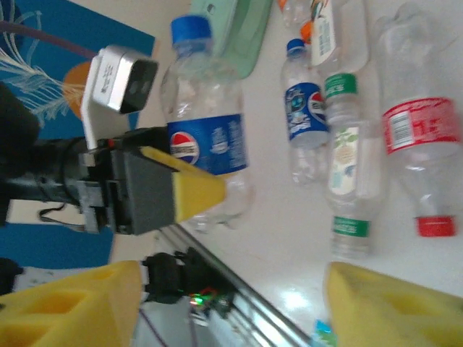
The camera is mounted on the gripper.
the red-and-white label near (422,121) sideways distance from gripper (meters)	0.17 to the right
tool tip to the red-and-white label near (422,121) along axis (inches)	7
